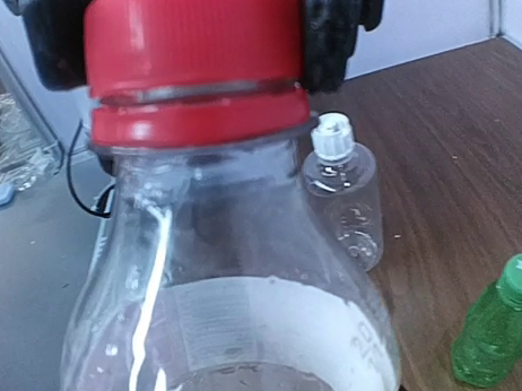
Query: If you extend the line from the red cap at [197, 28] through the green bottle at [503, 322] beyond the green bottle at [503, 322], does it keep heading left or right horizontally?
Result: Right
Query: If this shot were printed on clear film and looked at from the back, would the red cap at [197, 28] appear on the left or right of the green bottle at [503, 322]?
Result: Right
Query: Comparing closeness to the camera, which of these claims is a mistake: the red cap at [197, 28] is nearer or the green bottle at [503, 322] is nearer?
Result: The green bottle is nearer
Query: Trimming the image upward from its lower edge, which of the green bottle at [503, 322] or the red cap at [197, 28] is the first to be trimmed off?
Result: The green bottle
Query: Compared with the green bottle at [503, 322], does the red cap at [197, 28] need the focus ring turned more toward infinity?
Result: No
